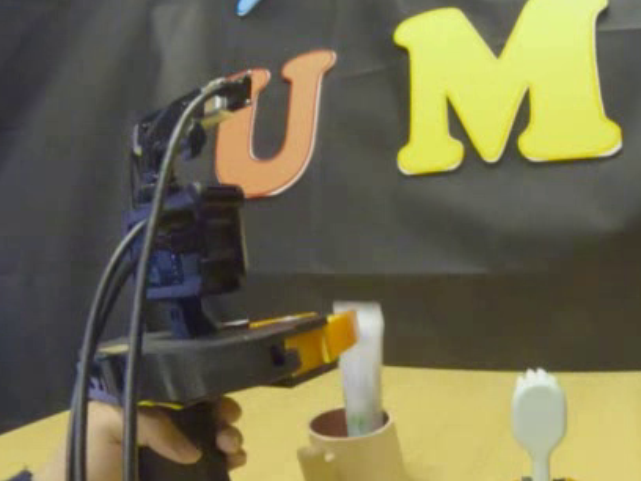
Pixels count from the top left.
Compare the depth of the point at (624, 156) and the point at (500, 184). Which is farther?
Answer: the point at (500, 184)
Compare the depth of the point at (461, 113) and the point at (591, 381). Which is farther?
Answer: the point at (461, 113)
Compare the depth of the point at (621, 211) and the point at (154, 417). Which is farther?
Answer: the point at (621, 211)
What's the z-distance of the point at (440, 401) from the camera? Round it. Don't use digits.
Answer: sixty-five centimetres
